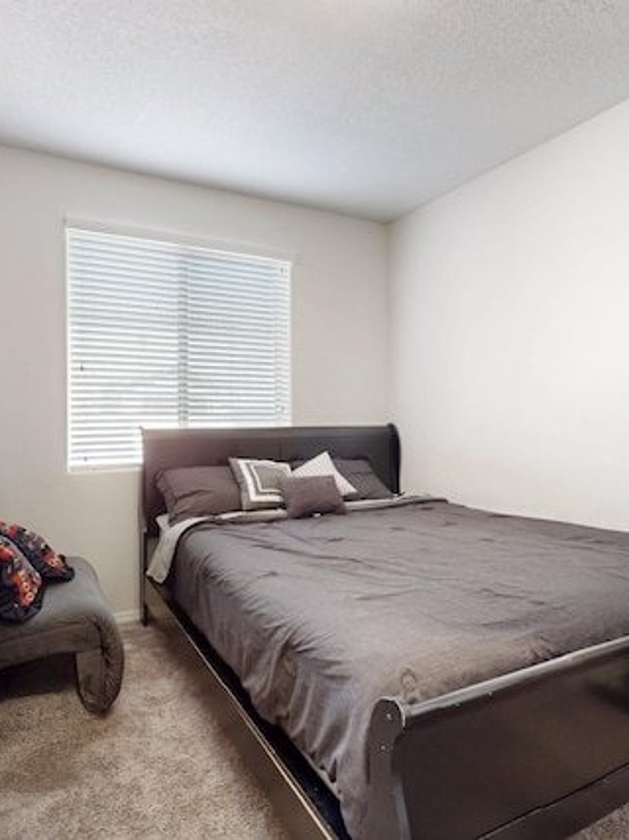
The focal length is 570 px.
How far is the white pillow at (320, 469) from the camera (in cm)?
350.6
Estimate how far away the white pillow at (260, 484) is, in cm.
324.9
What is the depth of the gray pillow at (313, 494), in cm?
312.9
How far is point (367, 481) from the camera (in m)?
3.728
